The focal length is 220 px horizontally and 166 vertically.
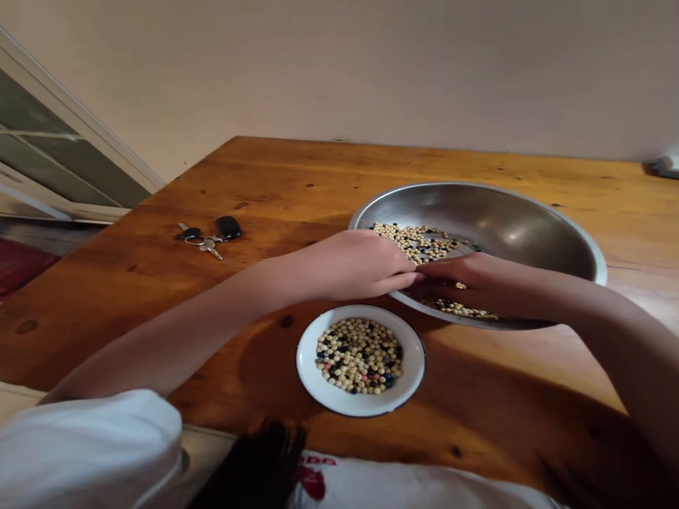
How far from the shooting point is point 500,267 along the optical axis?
0.532 feet

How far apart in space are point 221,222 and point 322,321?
10.53 inches

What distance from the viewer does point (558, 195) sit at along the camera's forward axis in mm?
387

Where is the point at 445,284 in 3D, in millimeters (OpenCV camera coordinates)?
(93, 35, 190)

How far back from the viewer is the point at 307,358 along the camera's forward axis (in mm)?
202

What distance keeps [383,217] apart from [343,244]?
155 mm

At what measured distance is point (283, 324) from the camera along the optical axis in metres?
0.257

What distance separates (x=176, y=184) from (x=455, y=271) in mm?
525

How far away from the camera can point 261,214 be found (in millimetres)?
378

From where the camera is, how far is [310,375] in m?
0.193

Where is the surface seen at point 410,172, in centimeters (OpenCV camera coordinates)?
(14.8, -22.7, 45.4)

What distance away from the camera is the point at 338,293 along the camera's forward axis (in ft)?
0.534

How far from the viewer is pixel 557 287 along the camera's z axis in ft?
0.449

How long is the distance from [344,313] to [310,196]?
0.289 metres

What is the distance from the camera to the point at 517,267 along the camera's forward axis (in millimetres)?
161

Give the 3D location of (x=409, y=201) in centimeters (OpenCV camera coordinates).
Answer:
(9.7, -9.6, 30.2)
